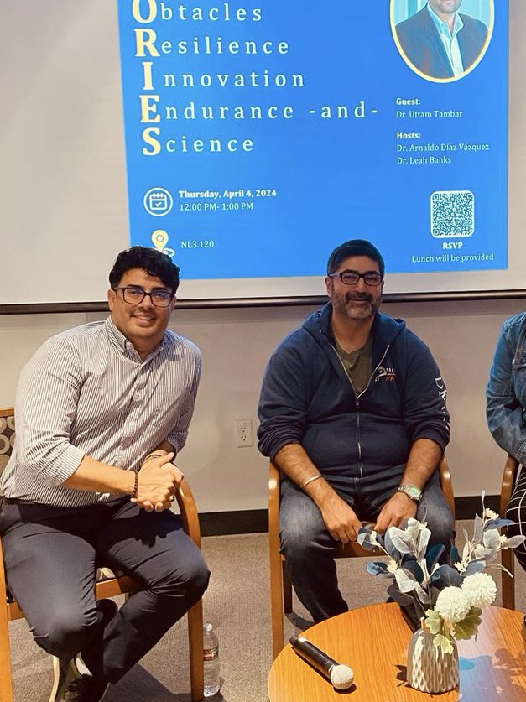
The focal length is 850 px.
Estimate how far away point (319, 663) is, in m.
1.813
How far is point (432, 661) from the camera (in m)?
1.741
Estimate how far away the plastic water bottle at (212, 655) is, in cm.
248.8
